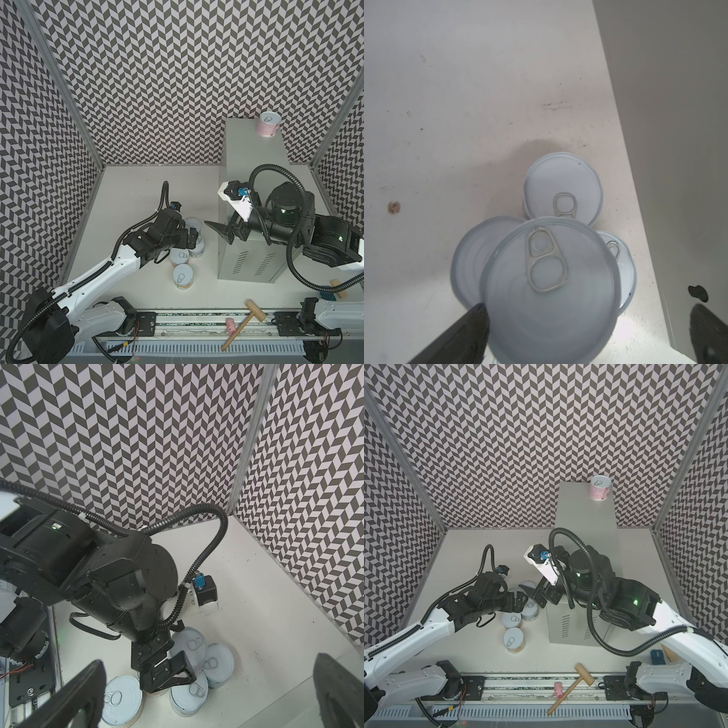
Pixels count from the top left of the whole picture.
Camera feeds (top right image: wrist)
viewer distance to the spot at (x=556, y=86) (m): 0.28
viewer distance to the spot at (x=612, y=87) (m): 0.29
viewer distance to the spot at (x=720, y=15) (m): 0.13
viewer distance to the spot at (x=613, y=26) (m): 0.28
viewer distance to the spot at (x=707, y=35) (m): 0.14
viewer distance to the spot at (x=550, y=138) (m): 0.26
